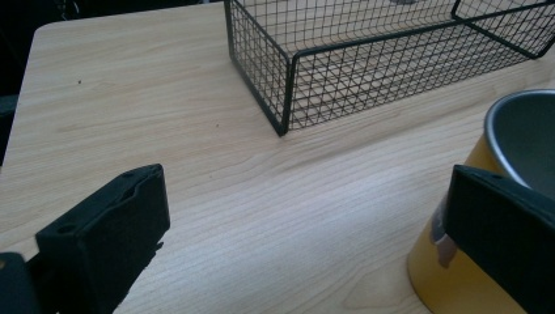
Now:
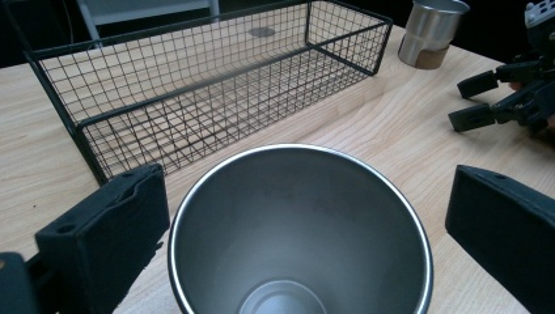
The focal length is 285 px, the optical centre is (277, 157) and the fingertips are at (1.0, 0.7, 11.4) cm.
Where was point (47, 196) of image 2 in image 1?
[226, 119]
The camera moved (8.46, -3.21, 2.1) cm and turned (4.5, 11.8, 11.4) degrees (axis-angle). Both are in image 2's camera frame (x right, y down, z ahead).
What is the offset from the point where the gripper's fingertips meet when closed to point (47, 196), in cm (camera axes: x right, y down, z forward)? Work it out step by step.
Match in image 1: (226, 119)
Lens distortion: small
Corrected for the turn = (226, 119) rotated by (-4.5, -11.8, -11.4) degrees = (158, 157)
Parallax in x = 158 - 47 = 111 px
Pixels from centre = 158 - 277 = -119 px
Depth = (focal length * move right - pixels from centre * move ahead) / parallax = (285 * 8.46 - (-119) * 2.1) / 111 = (2411.1 - (-249.9)) / 111 = 2661 / 111 = 24.0 cm
Right of the camera ≈ -19.6 cm
Down from the camera ≈ 3.4 cm
Offset = (right, down, depth) - fingertips = (-19.6, 3.4, 24.0) - (1.0, 0.7, 11.4) = (-20.6, 2.7, 12.6) cm
Between the fingers? no
